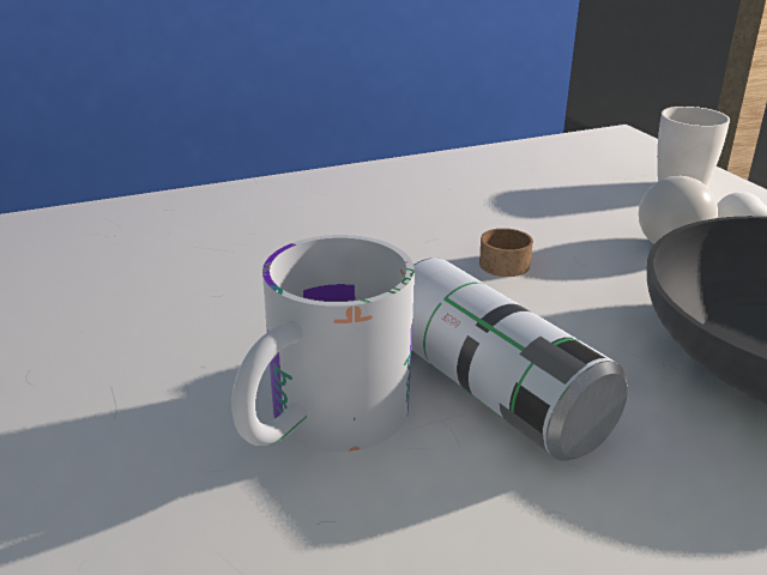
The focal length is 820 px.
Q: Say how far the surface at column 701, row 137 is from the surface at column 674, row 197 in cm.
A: about 11.3 centimeters
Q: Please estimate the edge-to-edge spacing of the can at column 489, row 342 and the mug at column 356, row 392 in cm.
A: about 1.2 centimeters
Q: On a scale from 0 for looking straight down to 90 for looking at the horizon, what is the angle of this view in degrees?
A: about 61°
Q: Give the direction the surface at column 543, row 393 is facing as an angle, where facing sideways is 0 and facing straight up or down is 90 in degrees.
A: about 33°
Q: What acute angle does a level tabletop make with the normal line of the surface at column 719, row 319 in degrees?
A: about 88°
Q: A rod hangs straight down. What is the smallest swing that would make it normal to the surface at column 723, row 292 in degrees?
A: about 38°
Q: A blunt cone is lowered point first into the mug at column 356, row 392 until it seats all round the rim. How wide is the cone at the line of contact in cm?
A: about 6.5 centimeters
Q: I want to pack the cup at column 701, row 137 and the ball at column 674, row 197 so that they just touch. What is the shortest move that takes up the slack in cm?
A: about 6.7 centimeters
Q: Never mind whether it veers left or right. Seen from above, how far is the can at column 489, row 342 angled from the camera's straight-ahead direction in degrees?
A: about 36°
